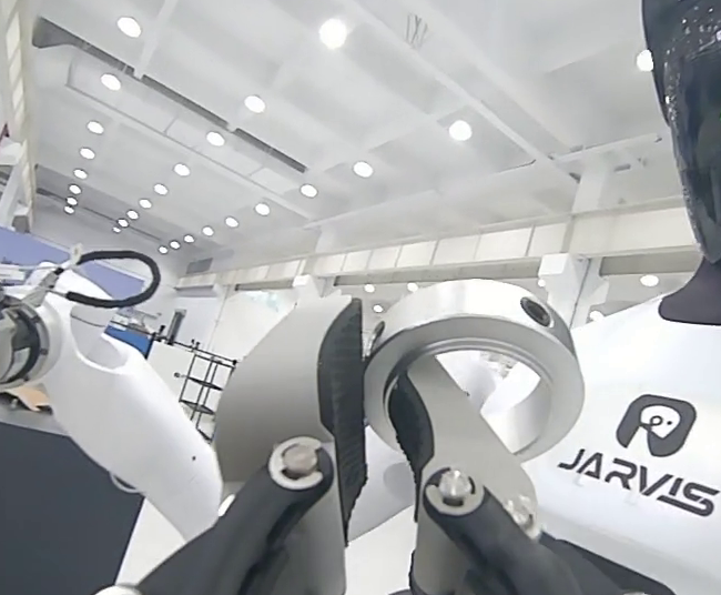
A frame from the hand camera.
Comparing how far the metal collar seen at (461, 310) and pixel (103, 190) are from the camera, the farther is pixel (103, 190).
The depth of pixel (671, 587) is 0.20 meters.
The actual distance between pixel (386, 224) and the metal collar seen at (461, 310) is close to 8.31 meters.
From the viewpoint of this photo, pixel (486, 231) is 7.65 meters away.
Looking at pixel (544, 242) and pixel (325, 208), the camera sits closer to pixel (544, 242).
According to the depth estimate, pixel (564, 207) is 6.81 meters from the camera.
